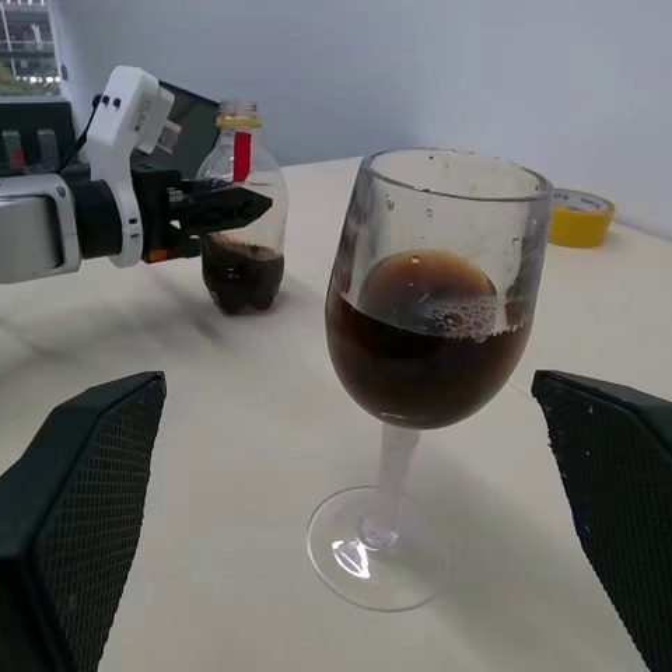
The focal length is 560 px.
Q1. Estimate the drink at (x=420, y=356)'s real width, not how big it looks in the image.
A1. It's about 2.3 inches across.

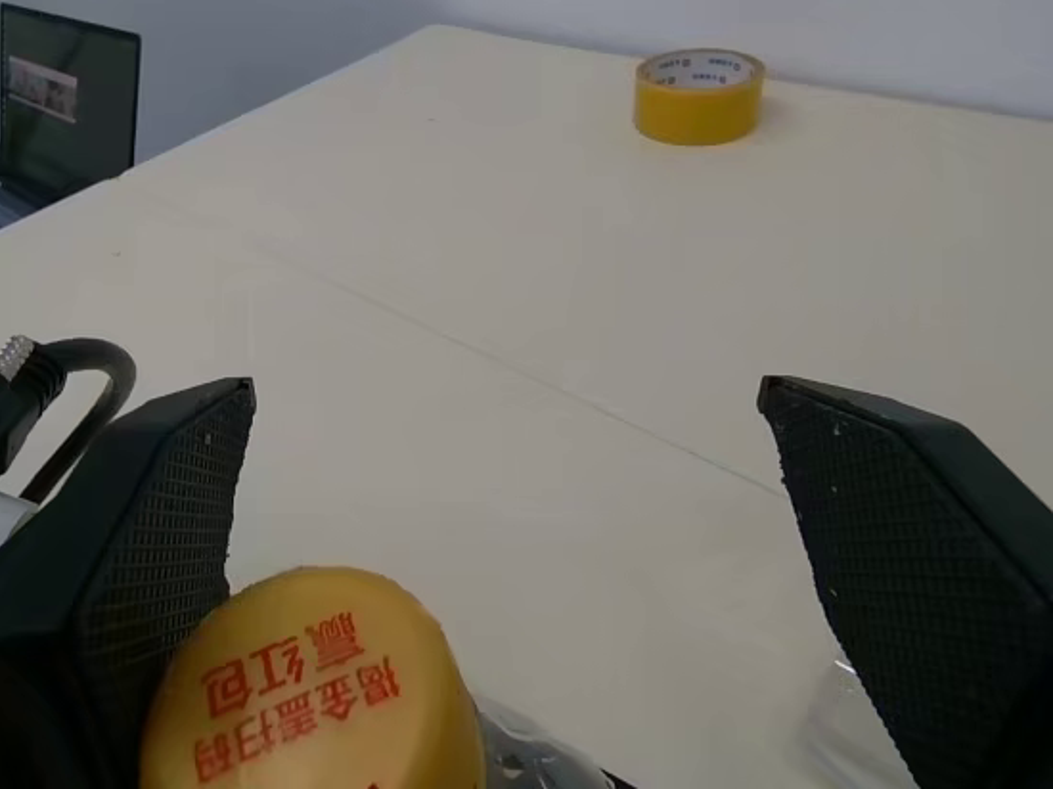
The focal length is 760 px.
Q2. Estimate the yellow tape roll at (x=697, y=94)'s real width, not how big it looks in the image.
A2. It's about 3.2 inches across.

